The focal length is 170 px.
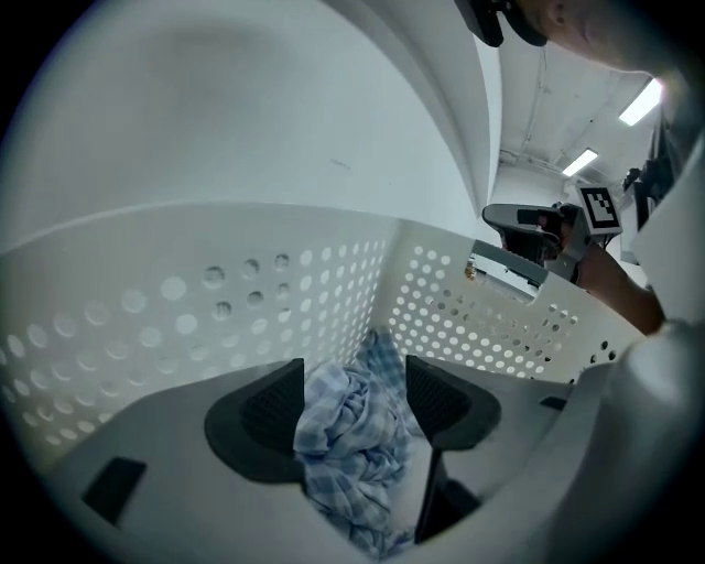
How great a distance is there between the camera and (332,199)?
0.269 m

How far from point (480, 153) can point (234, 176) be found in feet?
3.902

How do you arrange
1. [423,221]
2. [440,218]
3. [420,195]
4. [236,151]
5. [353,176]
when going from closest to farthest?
1. [236,151]
2. [353,176]
3. [420,195]
4. [423,221]
5. [440,218]

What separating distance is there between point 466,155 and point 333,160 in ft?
3.590

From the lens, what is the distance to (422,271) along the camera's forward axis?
0.587ft

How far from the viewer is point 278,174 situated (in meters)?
0.185

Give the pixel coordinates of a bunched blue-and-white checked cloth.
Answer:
(350, 441)

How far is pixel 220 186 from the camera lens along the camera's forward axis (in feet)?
0.466

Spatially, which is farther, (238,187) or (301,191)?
(301,191)

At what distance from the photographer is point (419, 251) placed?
175 millimetres

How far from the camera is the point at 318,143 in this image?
20.3cm

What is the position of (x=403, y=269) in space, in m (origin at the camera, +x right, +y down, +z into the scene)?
(0.056, -0.014, 0.188)

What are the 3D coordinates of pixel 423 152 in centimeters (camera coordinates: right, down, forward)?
(21.2, -40.1, 42.0)

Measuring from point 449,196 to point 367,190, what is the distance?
2.486ft

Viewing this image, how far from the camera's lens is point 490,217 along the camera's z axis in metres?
0.184

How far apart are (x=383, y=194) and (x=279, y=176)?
0.846 ft

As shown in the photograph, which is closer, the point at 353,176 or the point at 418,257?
the point at 418,257

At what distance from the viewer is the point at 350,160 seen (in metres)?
0.257
